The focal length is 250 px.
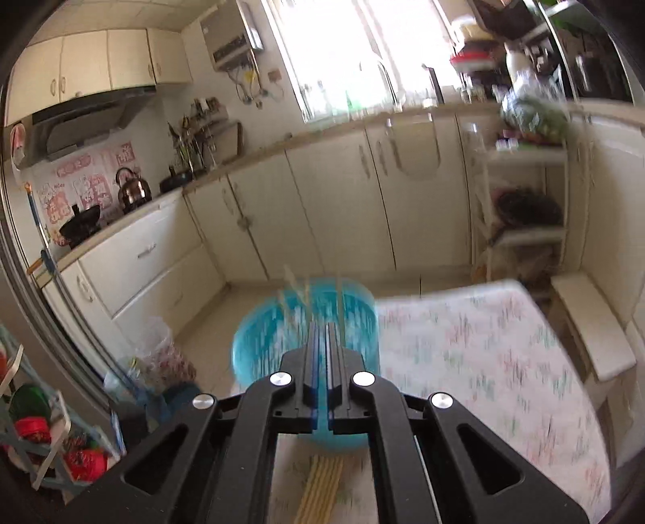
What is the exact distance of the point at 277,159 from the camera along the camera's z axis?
1.050 meters

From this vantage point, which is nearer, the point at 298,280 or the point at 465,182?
the point at 465,182

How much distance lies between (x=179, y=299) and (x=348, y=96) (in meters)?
1.592

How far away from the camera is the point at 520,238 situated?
64.0 centimetres

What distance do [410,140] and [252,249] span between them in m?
1.012

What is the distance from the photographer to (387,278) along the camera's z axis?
1223mm

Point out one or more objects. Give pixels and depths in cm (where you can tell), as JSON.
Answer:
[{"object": "white shelf rack", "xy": [524, 201], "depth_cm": 67.9}, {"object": "holder", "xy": [281, 338]}]

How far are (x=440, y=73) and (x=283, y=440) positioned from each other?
1730 mm

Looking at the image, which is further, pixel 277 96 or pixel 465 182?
pixel 277 96

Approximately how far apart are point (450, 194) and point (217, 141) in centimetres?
156.7

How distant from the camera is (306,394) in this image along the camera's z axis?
78mm

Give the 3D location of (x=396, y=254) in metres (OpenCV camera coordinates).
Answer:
(0.347, -0.073, 1.135)

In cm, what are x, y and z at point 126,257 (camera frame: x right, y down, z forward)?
(-97.5, -6.5, 94.5)

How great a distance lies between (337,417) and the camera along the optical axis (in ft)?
0.218

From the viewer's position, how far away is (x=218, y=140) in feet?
4.973

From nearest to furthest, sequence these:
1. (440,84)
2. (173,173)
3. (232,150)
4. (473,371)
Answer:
(473,371), (440,84), (173,173), (232,150)

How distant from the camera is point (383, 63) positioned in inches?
42.97

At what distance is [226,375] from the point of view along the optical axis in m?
0.965
